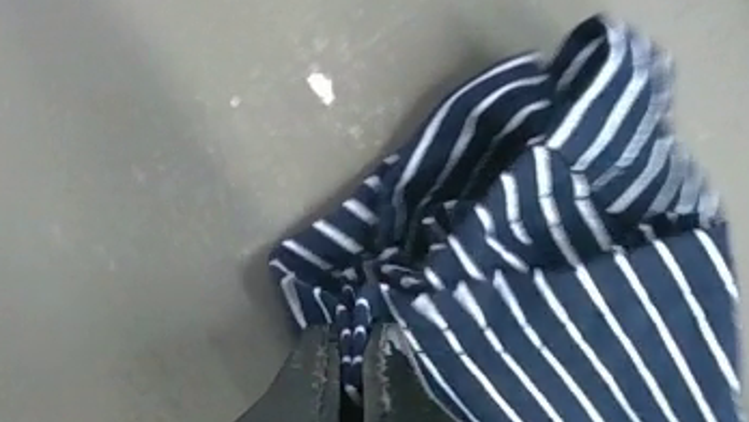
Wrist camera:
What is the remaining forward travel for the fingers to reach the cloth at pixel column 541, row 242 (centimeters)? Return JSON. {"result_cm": 2.1}
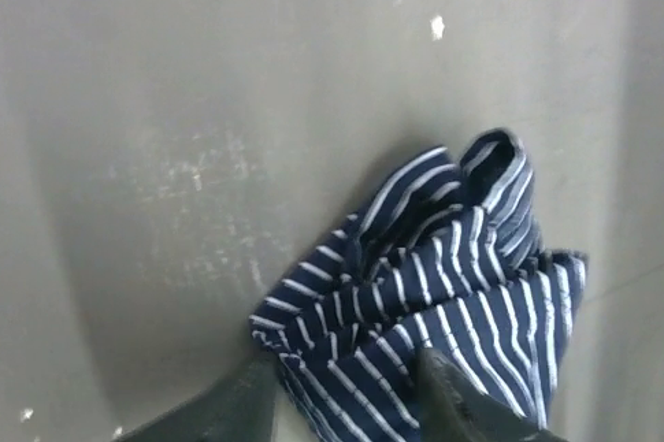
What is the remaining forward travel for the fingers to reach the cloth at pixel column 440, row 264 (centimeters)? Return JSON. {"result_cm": 1.6}
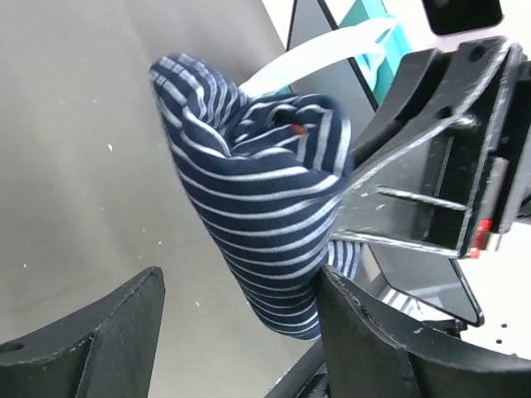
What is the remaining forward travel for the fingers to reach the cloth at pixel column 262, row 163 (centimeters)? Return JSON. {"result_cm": 0.6}
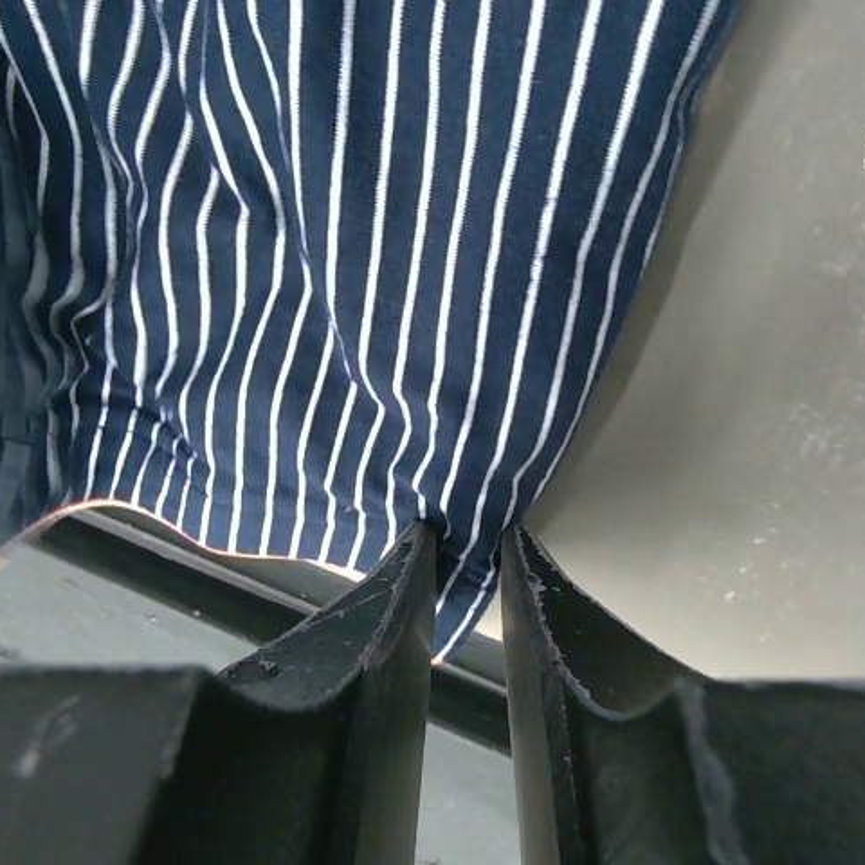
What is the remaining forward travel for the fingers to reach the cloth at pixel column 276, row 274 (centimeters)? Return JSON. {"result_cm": 2.7}
